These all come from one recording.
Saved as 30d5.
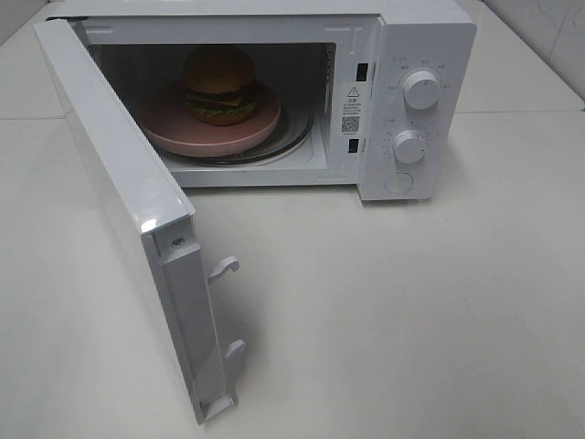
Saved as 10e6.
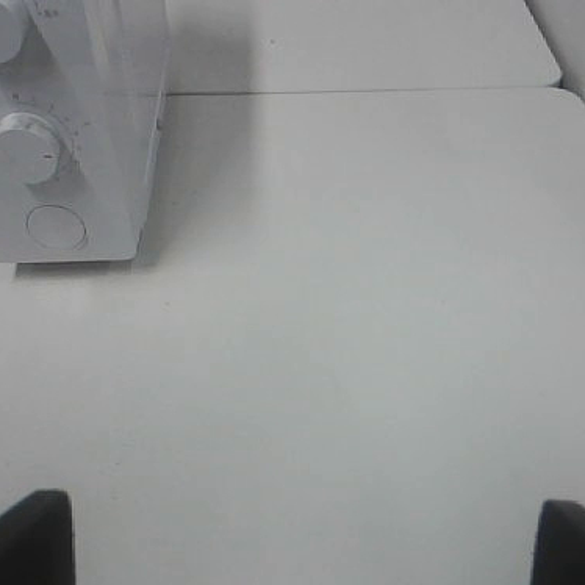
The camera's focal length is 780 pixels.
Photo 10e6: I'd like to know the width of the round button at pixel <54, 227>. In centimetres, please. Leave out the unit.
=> 3.5
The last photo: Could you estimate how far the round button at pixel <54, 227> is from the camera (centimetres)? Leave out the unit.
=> 49.6
